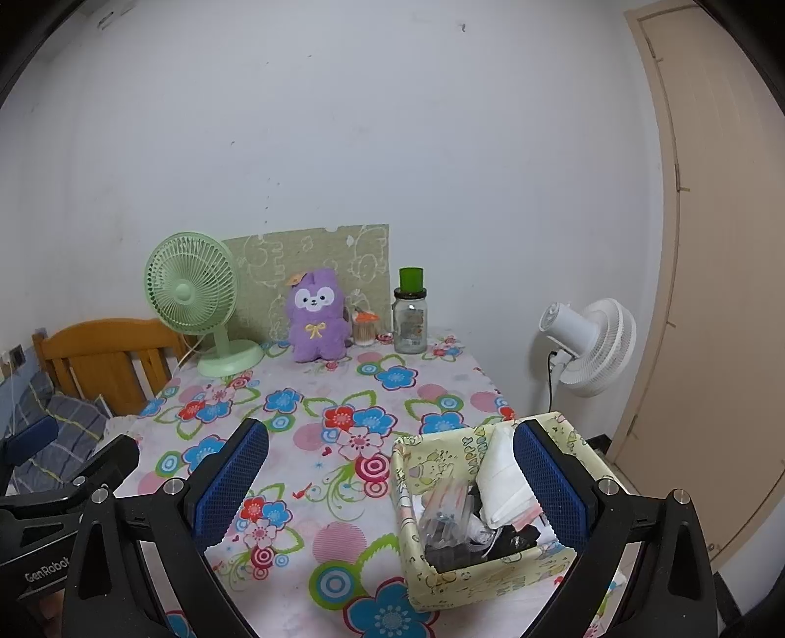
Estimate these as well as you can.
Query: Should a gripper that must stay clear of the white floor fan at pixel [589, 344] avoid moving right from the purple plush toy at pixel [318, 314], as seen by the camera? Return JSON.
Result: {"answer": "yes"}
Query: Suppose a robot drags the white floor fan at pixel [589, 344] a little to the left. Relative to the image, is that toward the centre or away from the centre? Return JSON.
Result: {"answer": "toward the centre"}
